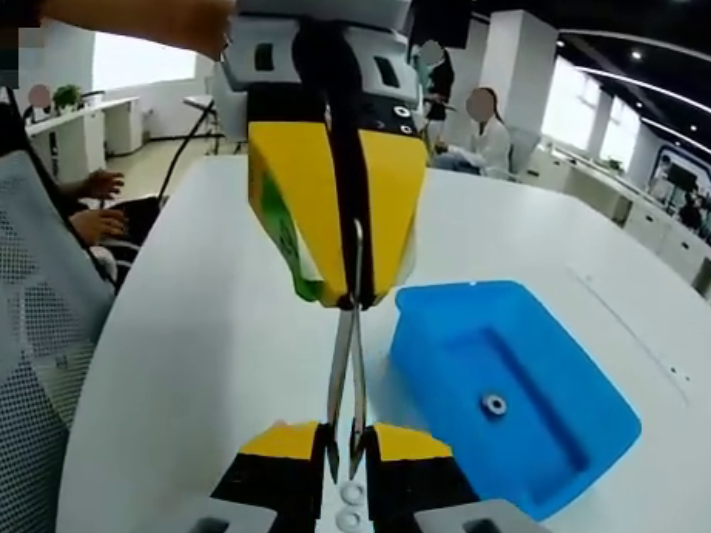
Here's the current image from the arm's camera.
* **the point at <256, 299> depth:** 10.5 inches.
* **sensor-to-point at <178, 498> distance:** 4.6 inches.
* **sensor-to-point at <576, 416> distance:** 7.0 inches.
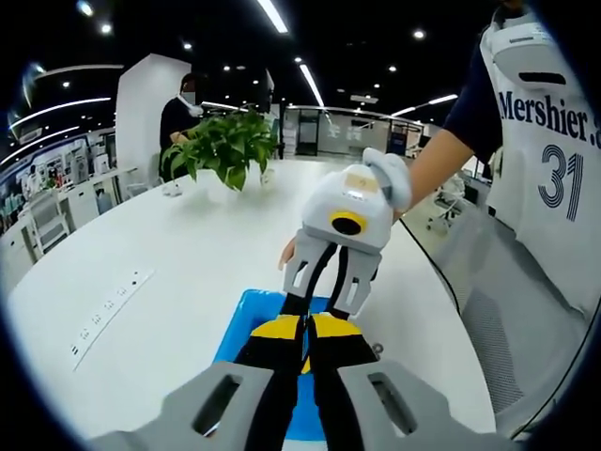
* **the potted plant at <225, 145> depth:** 20.3 inches.
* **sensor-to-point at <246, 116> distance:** 22.7 inches.
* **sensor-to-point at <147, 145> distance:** 76.6 inches.
